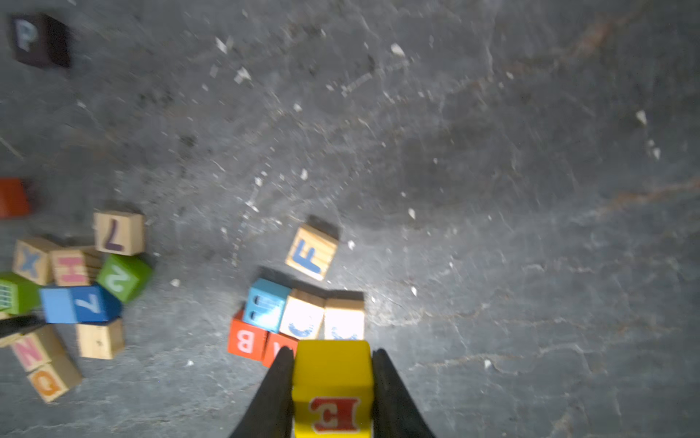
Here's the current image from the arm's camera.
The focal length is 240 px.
The yellow block at (331, 379) — depth (inches)? Answer: approx. 3.1 inches
The plain wooden block at (302, 318) — depth (inches)? Answer: approx. 7.4 inches
Width of the plain wooden block at (302, 318) please. I need it in inches. Answer: approx. 1.2 inches
